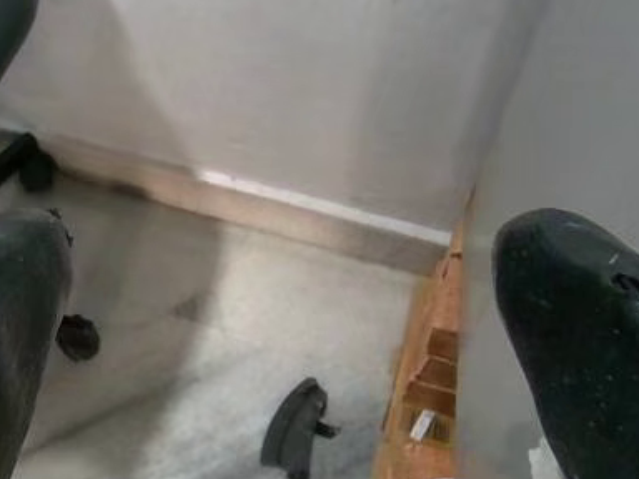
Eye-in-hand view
The camera's distance to the floor @ 188,459 comes out to 79 cm.
The real-world distance between the spot at 598,469 and the floor @ 188,459 is approximately 77 cm.
The camera is separated from the spot at 598,469 by 8 cm.
In camera coordinates, the spot at 227,9 has a depth of 71 cm.
